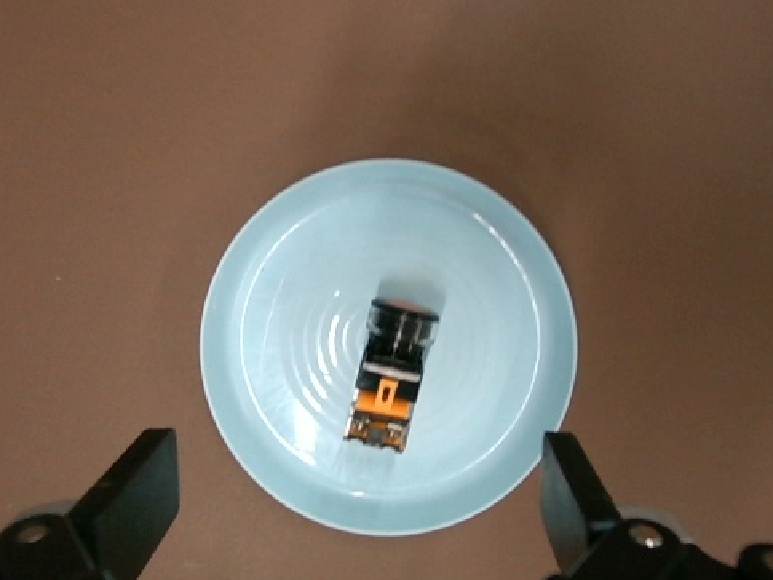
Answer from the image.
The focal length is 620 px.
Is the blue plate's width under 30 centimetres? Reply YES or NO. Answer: YES
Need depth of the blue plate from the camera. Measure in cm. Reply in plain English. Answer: Its depth is about 31.7 centimetres.
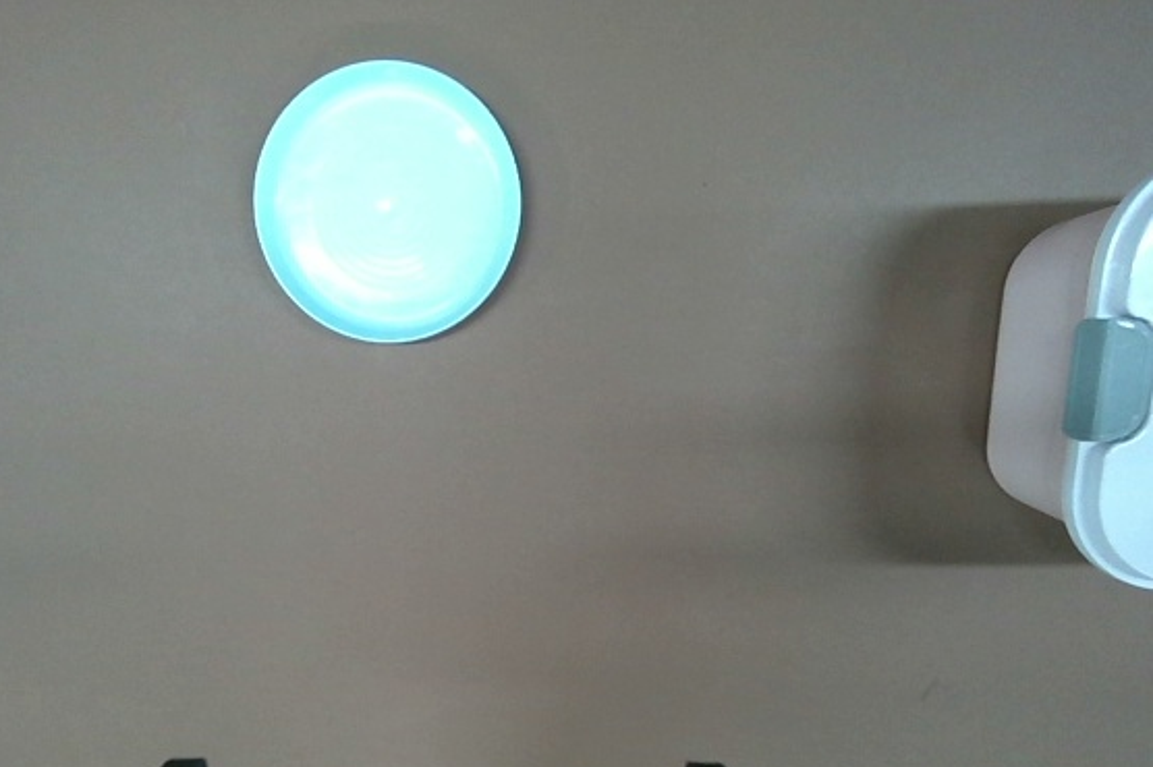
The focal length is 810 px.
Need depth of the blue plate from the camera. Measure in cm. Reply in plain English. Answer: Its depth is about 56.0 centimetres.
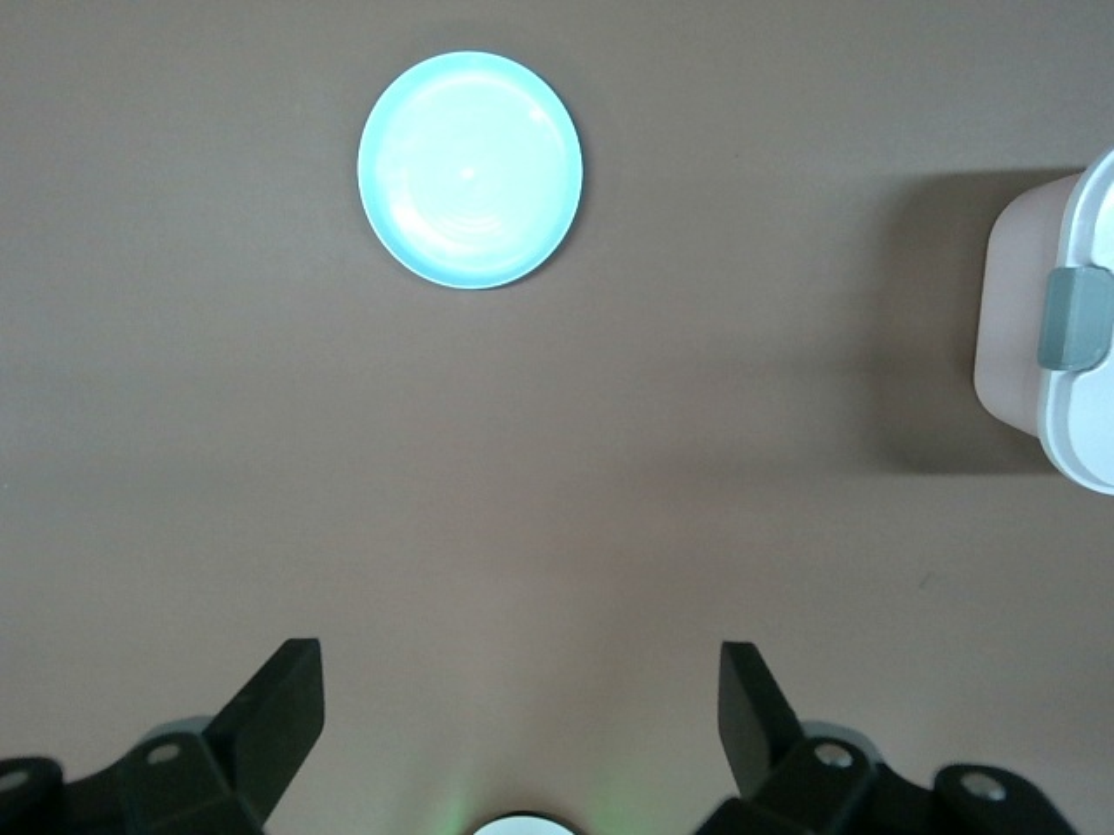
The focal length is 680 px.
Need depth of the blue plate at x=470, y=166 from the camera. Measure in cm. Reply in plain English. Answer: Its depth is about 56.2 centimetres.
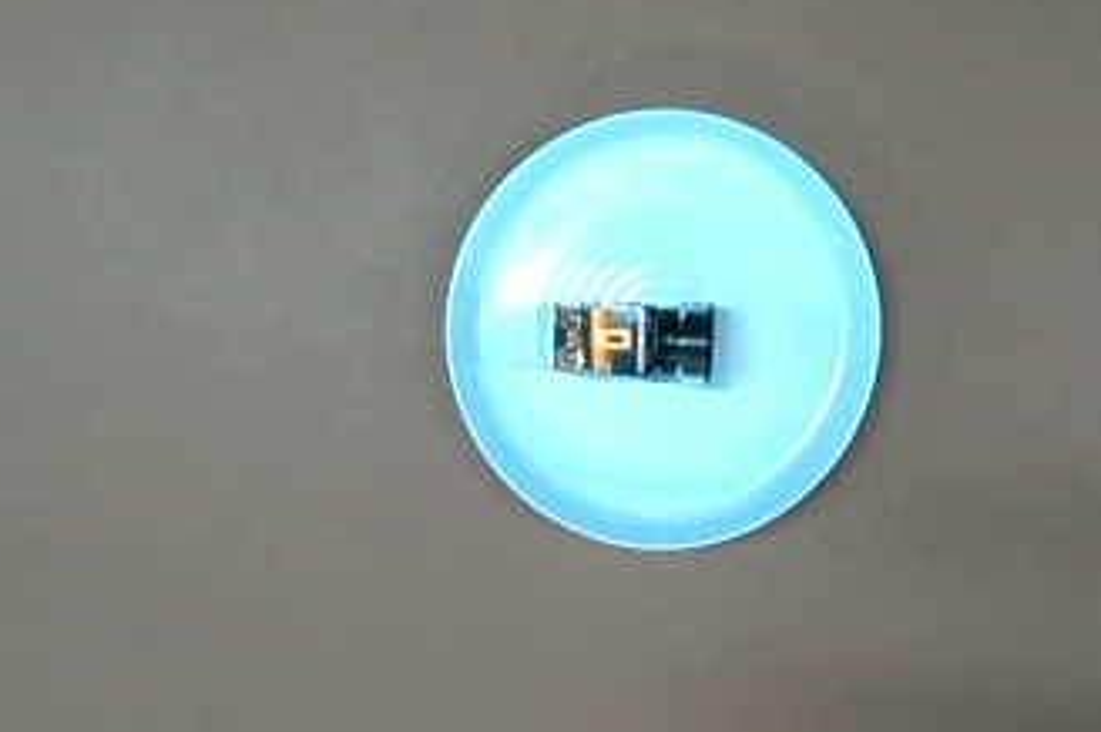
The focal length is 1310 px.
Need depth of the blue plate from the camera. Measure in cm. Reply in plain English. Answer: Its depth is about 56.1 centimetres.
